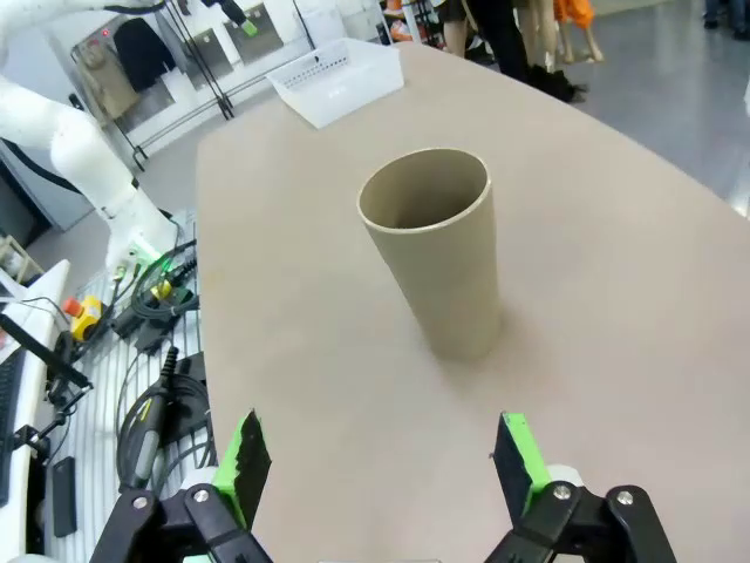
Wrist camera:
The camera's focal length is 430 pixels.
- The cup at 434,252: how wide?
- Roughly 2.8 inches.
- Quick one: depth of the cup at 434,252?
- Roughly 9.6 inches.
